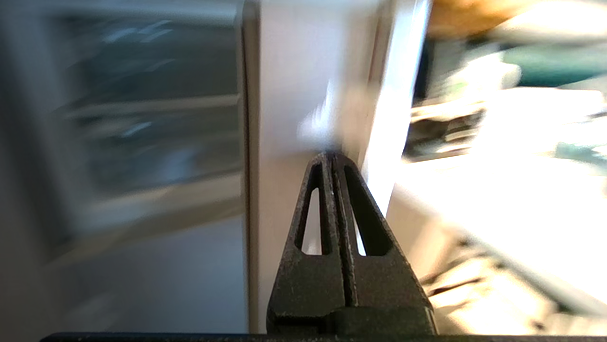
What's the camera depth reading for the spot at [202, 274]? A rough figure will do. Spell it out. six hundred thirty millimetres
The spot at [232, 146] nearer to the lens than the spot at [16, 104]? no
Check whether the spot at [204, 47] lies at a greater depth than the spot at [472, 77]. no
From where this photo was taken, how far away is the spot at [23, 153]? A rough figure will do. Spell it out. four hundred fifty-seven millimetres
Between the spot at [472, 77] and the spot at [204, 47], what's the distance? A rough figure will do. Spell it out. nine hundred seventy-two millimetres
